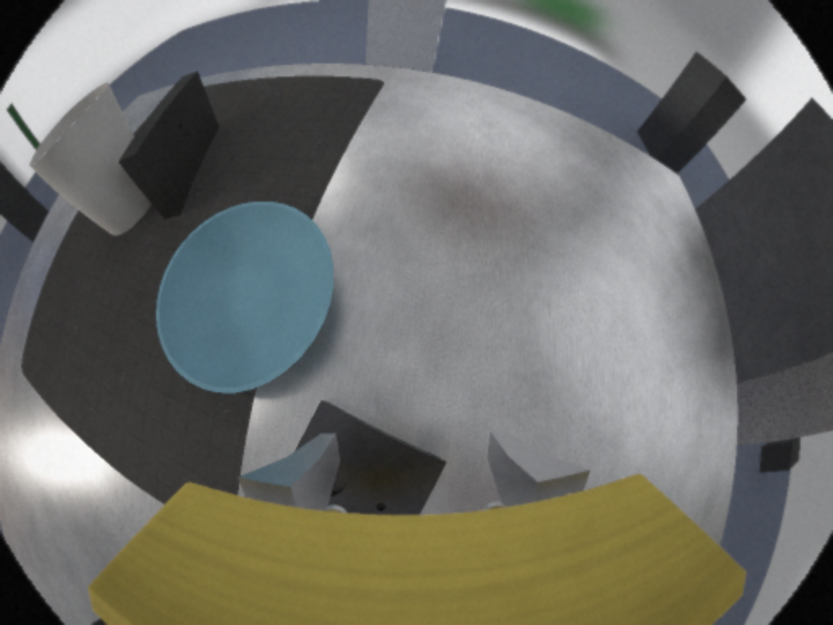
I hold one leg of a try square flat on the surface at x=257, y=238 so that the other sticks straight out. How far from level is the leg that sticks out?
58°
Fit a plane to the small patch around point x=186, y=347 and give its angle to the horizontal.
45°
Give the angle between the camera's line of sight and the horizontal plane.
70°
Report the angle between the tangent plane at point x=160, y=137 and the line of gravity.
0°
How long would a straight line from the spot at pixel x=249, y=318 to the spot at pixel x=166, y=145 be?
17.6 centimetres
